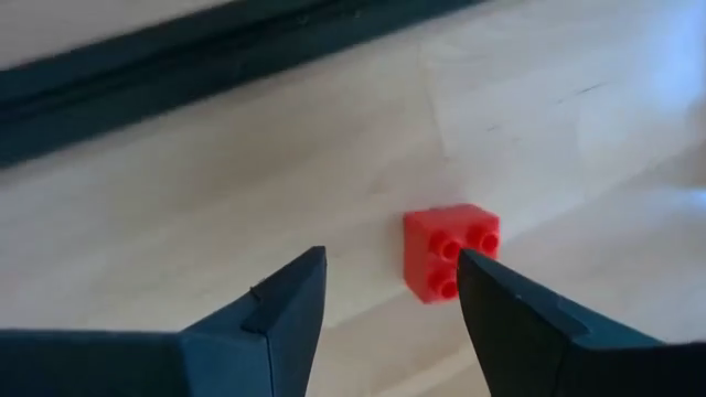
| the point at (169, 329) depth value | 130 millimeters. |
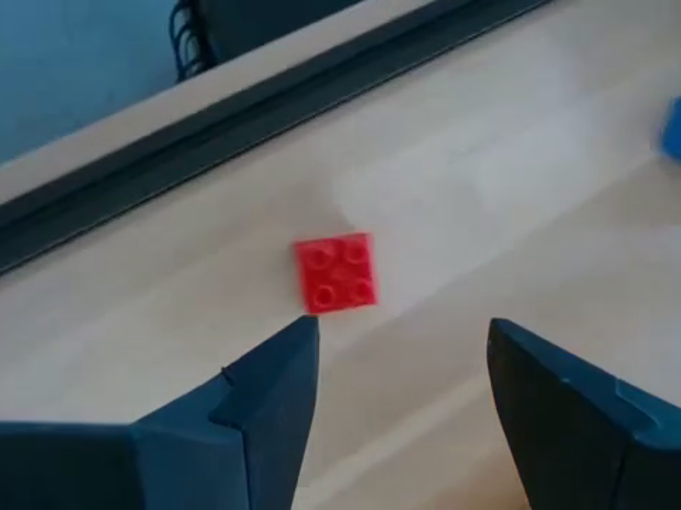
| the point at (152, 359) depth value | 200 millimeters. |
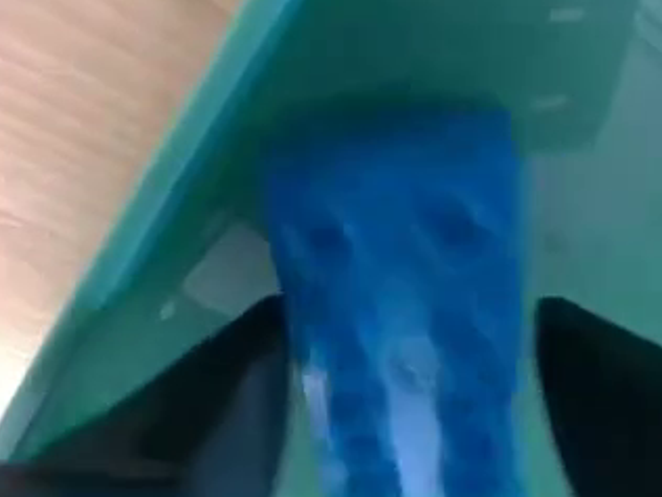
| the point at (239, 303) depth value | 124 millimeters. |
